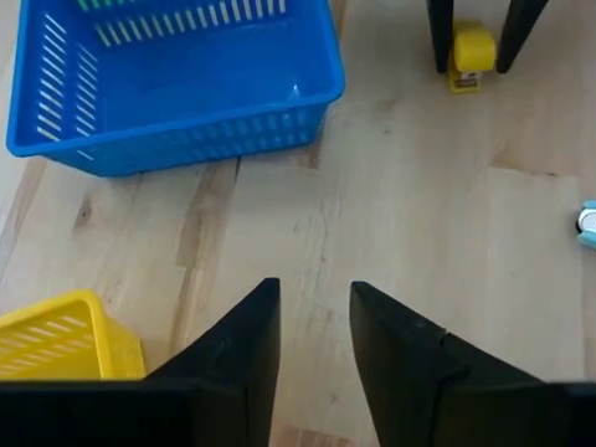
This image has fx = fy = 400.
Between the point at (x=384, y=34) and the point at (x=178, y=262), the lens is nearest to the point at (x=178, y=262).
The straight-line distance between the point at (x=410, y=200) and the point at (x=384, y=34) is 0.124 meters.
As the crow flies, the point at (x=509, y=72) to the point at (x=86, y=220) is 0.287 meters.
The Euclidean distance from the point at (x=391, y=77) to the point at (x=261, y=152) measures 0.100 meters.
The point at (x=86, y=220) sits 0.251 meters from the camera.
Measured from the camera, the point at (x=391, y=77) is 0.267 meters away.
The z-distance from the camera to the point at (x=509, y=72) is 0.261 meters.
